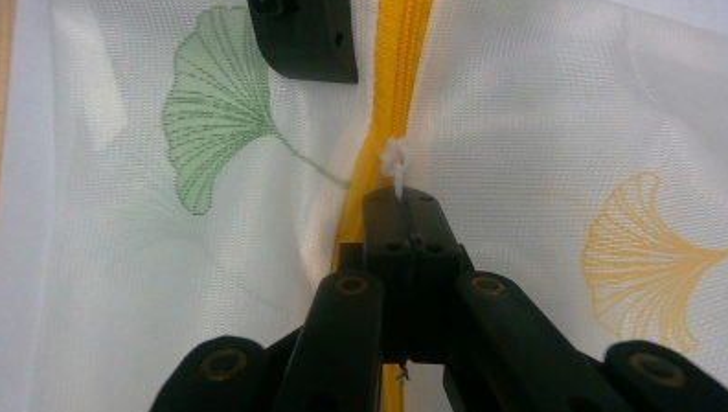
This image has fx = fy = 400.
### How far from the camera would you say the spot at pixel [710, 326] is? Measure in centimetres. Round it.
Estimated at 14 centimetres.

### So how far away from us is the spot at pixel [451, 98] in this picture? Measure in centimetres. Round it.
It's roughly 12 centimetres from the lens.

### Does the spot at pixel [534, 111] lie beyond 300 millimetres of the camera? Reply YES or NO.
NO

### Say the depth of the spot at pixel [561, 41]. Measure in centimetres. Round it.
The depth is 14 centimetres.

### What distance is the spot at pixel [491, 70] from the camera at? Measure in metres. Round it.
Around 0.13 metres.

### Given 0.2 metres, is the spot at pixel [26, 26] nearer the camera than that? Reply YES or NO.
YES

